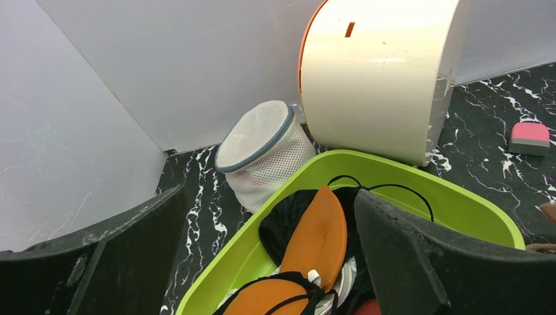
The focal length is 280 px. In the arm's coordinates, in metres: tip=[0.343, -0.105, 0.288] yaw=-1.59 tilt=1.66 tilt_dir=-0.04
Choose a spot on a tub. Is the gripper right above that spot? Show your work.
Tub: pixel (426, 193)
Where the gripper would land: below the picture
Gap right in the picture ≈ 0.139 m
Gap up in the picture ≈ 0.138 m
Picture right, in the arm's axes = (cos(yaw), sin(yaw)) = (cos(-1.59), sin(-1.59)) = (-0.019, -1.000)
Picture up, in the arm's axes = (-sin(yaw), cos(yaw)) = (1.000, -0.019)
Move = gap right × picture right + gap up × picture up = 0.139 × (-0.019, -1.000) + 0.138 × (1.000, -0.019) = (0.135, -0.142) m
New position = tip + move = (0.343, -0.105) + (0.135, -0.142) = (0.478, -0.247) m
Length of the move = √(0.135² + (-0.142)²) = 0.196 m
Lined up (within 0.02 m)? 0.196 ≥ 0.02, so no
